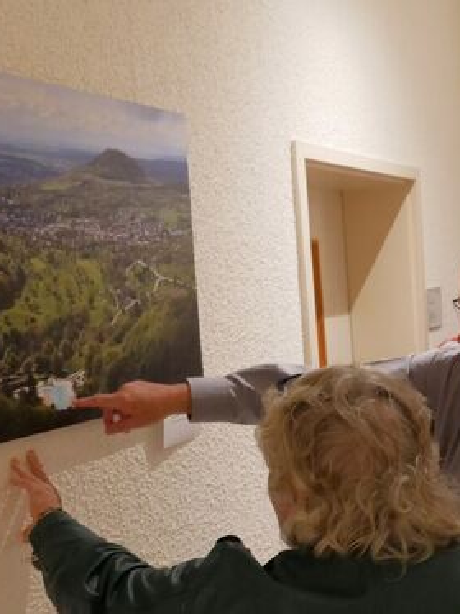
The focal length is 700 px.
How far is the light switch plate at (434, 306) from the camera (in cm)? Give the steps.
Edge pixels: (433, 286), (436, 330)
True size ≈ 21.3 cm
Size in the image = √((436 - 433)² + (330 - 286)²) = 44 px
Distance from the camera = focal length · true size / size in the image = 700 · 21.3 / 44 = 338.9 cm
